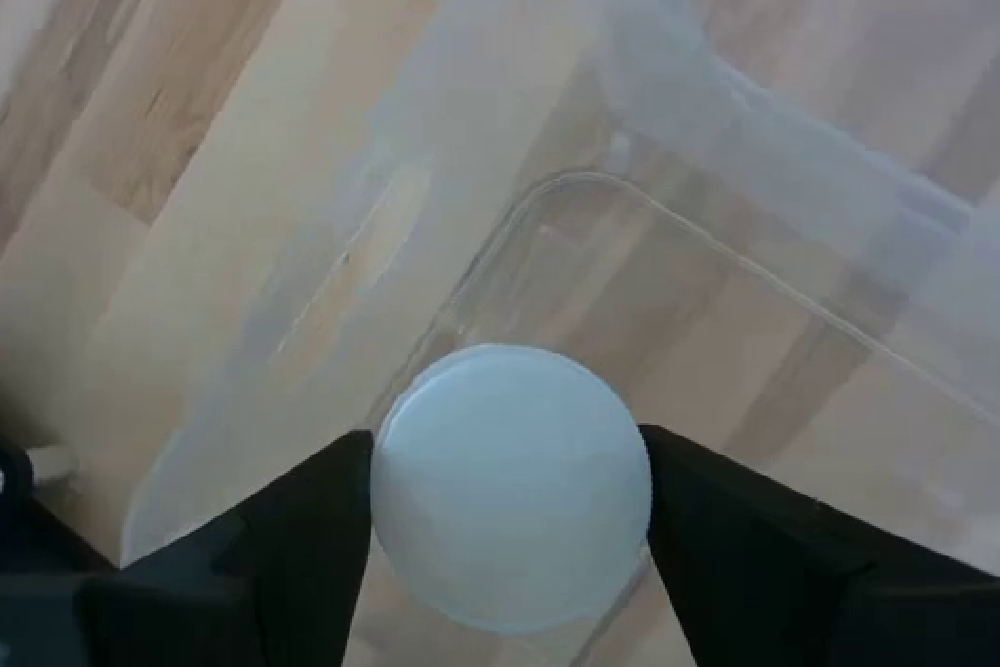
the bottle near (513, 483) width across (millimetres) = 46
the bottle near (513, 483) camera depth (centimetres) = 10
